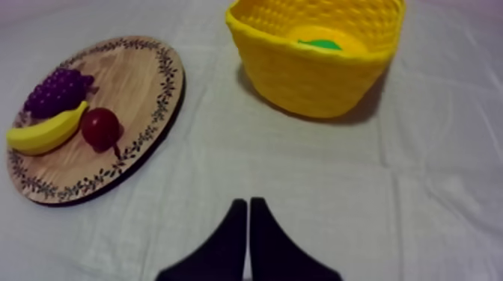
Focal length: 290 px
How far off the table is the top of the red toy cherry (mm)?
Measured up from the table, the highest point of the red toy cherry is at 42 millimetres.
